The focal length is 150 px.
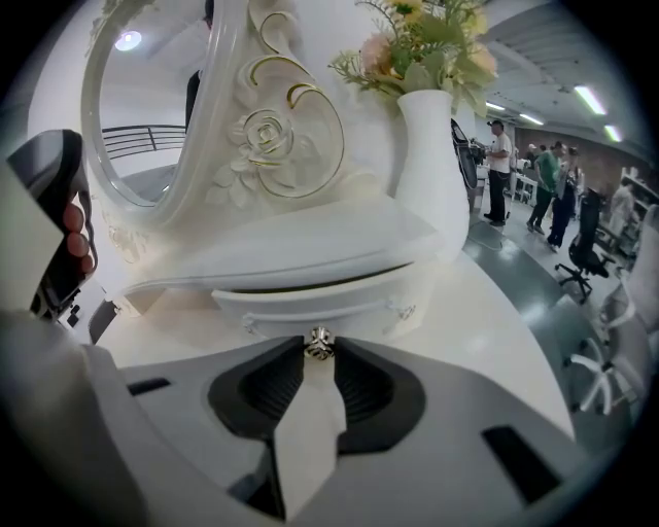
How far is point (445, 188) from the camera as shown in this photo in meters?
0.131

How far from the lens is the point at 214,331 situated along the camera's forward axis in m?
0.179

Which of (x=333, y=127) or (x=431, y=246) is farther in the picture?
(x=333, y=127)

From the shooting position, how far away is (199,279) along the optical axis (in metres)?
0.113

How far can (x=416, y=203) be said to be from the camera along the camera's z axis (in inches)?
5.79

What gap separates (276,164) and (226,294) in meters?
0.149

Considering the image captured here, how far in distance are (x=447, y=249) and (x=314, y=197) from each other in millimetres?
174

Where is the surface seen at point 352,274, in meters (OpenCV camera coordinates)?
(0.015, 0.007, 0.089)

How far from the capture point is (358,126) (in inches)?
5.73

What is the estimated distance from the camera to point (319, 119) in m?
0.134

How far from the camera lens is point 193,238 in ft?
0.760

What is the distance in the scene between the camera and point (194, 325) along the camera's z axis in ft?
0.631

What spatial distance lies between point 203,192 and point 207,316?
0.615 ft

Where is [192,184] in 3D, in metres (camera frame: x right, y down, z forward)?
(-0.193, -0.112, 0.169)

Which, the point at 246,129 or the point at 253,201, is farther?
the point at 253,201
